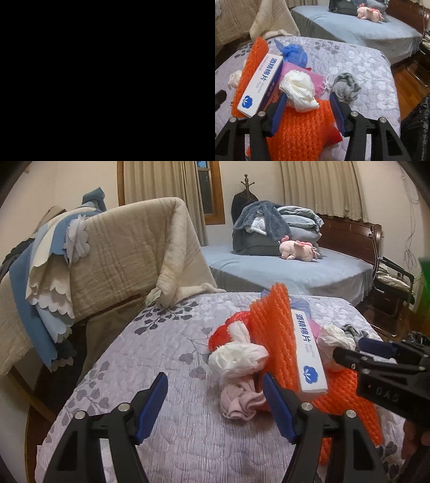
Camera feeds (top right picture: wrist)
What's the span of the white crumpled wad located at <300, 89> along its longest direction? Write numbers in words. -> Six centimetres
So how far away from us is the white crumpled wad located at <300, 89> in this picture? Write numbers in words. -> Twelve centimetres
